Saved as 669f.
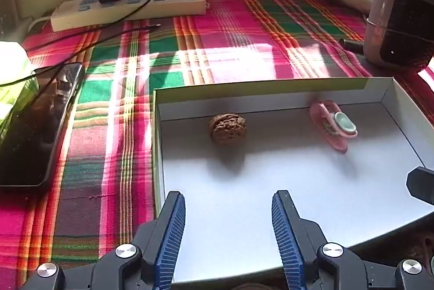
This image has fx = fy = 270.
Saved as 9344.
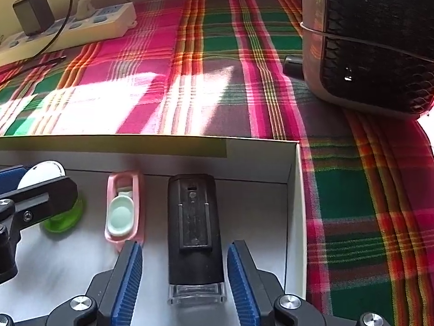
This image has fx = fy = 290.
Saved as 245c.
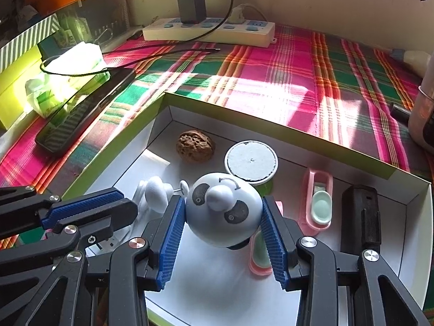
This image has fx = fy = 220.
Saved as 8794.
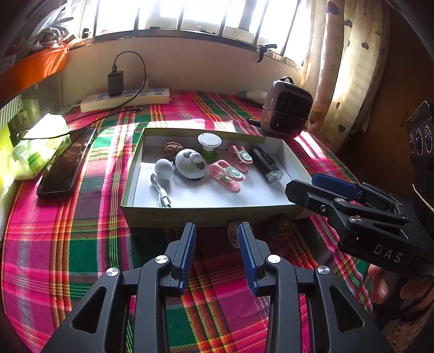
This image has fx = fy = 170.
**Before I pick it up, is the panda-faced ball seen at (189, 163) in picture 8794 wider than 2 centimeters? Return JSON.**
{"result": true}

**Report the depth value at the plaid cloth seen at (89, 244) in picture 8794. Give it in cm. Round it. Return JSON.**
{"result_cm": 13}

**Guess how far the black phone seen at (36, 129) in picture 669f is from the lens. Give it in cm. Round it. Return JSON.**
{"result_cm": 21}

